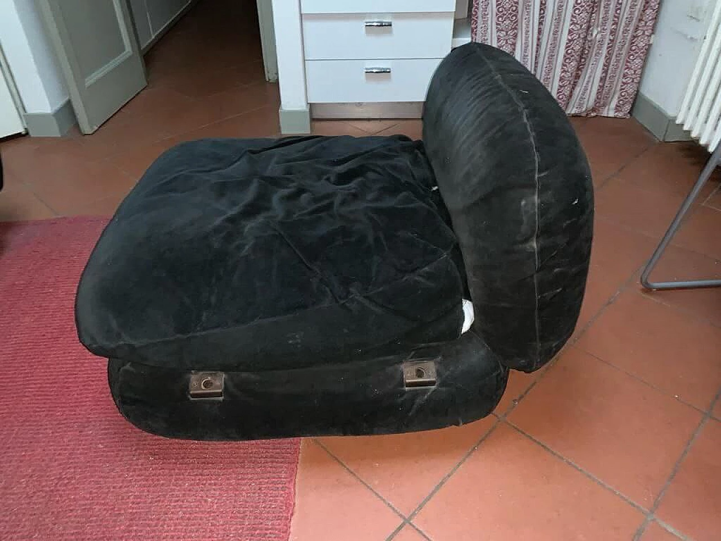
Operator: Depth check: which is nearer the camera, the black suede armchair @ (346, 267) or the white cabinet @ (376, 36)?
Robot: black suede armchair
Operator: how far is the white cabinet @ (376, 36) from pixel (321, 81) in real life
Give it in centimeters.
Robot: 24.6
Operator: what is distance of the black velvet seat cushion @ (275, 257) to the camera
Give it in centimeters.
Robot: 147.4
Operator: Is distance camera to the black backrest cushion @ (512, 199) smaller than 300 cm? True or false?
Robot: True
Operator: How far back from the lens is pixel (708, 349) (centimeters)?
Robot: 179.9
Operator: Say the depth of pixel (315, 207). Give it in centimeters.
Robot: 159.2
